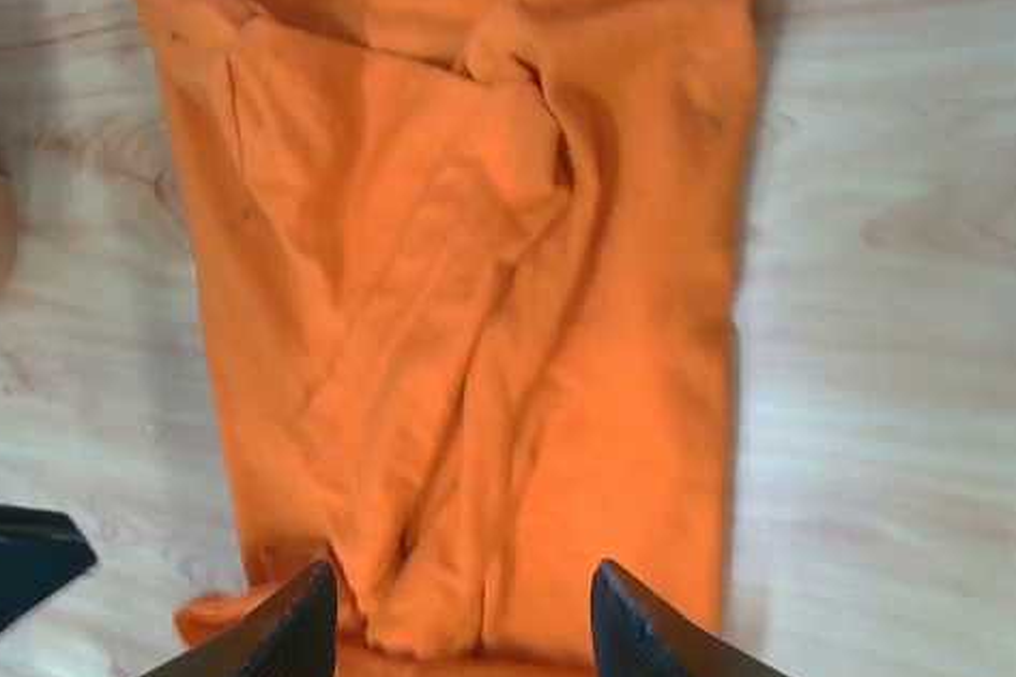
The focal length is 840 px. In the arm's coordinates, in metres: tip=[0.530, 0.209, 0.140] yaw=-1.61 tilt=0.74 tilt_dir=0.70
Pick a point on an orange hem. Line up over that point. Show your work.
Orange hem: pixel (654, 267)
Where the gripper would land: (668, 421)
Offset right in the picture: about -0.007 m
Offset up in the picture: about 0.043 m
Picture right, in the arm's axes = (cos(yaw), sin(yaw)) = (cos(-1.61), sin(-1.61)) = (-0.039, -0.999)
Picture up, in the arm's axes = (-sin(yaw), cos(yaw)) = (0.999, -0.039)
Move = offset right * picture right + offset up * picture up = -0.007 * (-0.039, -0.999) + 0.043 * (0.999, -0.039) = (0.043, 0.005) m
Target = tip + move = (0.530, 0.209) + (0.043, 0.005) = (0.573, 0.214) m
Length of the move = sqrt(0.043^2 + 0.005^2) = 0.043 m
Lined up before moving (within 0.02 m)? 0.043 >= 0.02, so no
